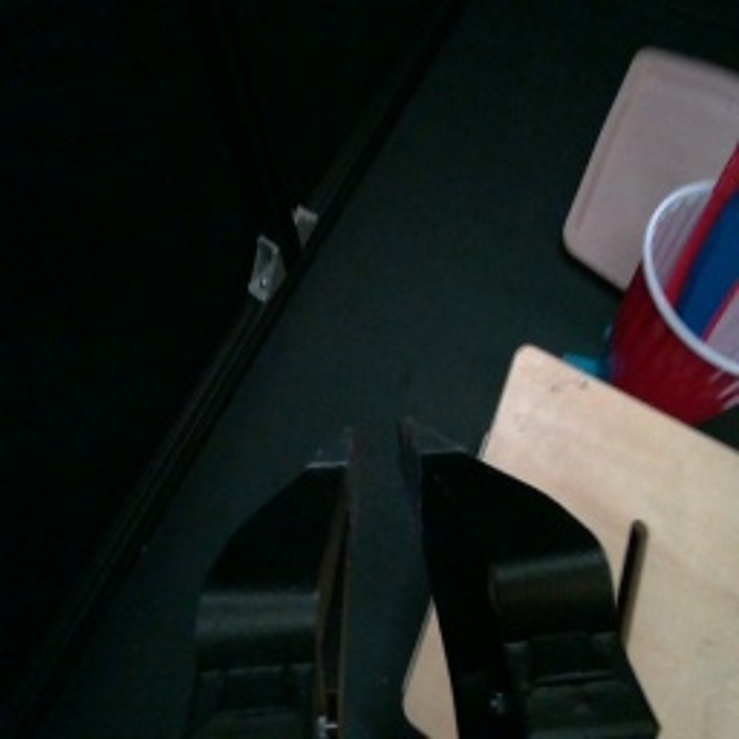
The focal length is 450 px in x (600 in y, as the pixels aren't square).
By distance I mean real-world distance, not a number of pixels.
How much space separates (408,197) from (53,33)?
0.287 metres

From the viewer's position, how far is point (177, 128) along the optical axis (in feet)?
0.896

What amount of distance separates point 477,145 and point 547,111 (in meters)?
0.076

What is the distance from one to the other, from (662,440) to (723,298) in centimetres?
8.2

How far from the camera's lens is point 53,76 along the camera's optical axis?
20.8 centimetres

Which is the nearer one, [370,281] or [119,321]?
[119,321]

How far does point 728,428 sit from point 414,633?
270mm

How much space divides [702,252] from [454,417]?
0.175 meters

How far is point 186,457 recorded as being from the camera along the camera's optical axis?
35.5cm

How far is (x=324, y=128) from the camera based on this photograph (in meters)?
0.402

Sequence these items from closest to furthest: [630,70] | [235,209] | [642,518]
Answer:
[642,518] → [235,209] → [630,70]

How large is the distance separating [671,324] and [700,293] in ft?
0.101

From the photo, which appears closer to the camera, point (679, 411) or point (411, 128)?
point (679, 411)

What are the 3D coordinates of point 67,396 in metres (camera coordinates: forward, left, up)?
(0.270, 0.182, -0.012)

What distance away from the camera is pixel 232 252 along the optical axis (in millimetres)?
353

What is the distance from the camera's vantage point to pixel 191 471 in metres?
0.358

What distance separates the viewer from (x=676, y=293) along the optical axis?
277mm

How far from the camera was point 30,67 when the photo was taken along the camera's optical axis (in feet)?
0.653

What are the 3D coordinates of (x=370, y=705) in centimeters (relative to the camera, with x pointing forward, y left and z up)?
(30.2, -0.1, -16.9)

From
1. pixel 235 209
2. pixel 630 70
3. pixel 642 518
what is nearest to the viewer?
pixel 642 518

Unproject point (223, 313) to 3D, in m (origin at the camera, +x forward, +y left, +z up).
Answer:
(0.368, 0.119, 0.035)

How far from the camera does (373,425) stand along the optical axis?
355mm
